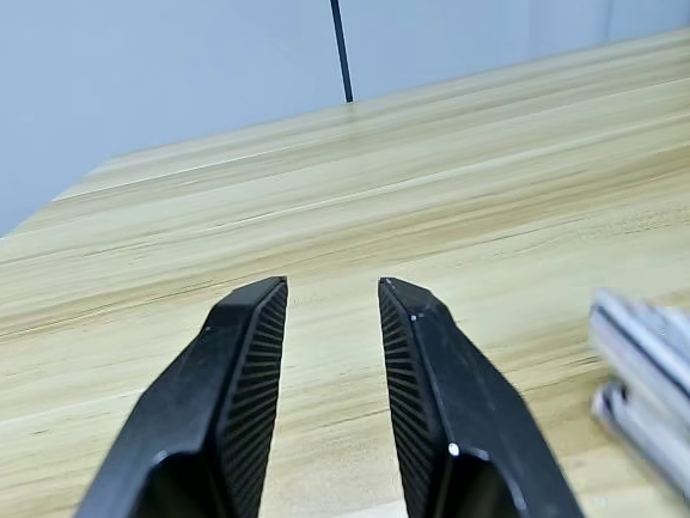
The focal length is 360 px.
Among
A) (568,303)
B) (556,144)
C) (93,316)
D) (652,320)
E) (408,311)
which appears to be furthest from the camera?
(556,144)

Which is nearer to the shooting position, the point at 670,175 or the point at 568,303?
the point at 568,303

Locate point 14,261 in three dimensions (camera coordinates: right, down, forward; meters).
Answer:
(-0.351, 0.003, 0.381)

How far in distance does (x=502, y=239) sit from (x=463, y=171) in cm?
12.9

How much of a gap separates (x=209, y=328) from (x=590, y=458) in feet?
0.472

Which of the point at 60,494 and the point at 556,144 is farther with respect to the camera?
the point at 556,144

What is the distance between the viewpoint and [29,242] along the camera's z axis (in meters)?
0.419

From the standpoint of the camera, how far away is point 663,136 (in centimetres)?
33.9

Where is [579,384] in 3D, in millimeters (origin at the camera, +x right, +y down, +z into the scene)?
(101, 54, 155)

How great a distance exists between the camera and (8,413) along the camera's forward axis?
20.2 cm

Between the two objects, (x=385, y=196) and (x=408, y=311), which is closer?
(x=408, y=311)

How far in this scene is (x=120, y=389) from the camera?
20.4cm

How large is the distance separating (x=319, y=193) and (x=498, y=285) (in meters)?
0.223

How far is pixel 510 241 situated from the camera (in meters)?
0.251

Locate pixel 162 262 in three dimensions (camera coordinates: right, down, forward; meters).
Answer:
(-0.162, 0.003, 0.320)

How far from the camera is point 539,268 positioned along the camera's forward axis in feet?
0.730

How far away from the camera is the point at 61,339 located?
0.254 m

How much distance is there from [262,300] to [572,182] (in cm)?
31.2

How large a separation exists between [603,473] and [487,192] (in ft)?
0.767

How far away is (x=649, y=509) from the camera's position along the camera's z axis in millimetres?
114

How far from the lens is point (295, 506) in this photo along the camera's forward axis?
0.136 metres

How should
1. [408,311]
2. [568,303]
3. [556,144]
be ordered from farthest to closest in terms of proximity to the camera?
[556,144] → [568,303] → [408,311]

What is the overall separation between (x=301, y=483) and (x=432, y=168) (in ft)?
1.052
